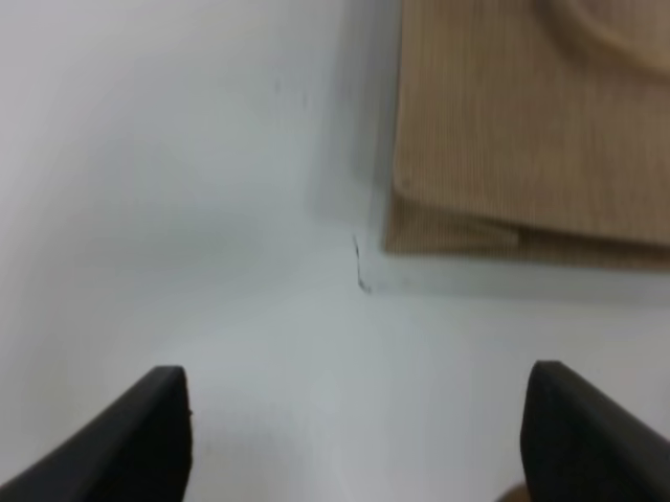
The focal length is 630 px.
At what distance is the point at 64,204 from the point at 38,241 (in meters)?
0.03

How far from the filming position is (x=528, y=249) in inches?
16.10

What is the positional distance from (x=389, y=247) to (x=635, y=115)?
0.19m

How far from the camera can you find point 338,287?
0.41m

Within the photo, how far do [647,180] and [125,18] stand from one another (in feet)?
1.32

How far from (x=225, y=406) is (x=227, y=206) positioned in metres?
0.13

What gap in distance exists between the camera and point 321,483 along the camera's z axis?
356mm

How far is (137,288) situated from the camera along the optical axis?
409 millimetres

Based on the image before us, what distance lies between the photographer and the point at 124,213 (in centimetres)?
43.3

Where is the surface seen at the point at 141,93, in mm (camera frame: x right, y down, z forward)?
(-143, -115, 480)

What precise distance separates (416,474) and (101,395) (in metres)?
0.19

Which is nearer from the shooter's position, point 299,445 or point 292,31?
point 299,445

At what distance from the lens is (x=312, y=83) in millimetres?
483

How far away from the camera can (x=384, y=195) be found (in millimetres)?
441

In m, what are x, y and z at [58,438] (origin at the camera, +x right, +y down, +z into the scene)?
(-0.157, 0.108, 0.370)

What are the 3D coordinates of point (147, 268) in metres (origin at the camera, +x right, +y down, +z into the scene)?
(-0.121, 0.013, 0.415)

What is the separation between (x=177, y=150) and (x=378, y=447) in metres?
0.24

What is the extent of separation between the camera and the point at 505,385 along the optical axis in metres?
0.38

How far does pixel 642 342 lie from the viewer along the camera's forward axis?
1.296 ft
